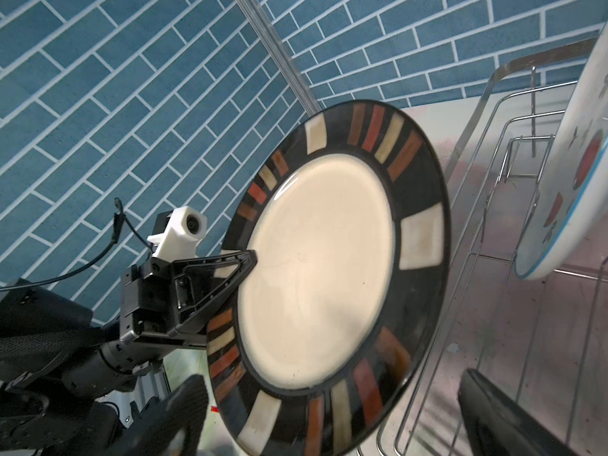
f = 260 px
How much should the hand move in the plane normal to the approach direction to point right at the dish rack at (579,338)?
right 21.5cm and down 8.3cm
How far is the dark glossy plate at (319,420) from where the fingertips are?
5.4cm
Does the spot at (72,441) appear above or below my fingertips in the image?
below
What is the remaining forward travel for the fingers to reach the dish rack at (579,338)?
9.6cm
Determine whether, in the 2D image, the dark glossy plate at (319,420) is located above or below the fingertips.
below
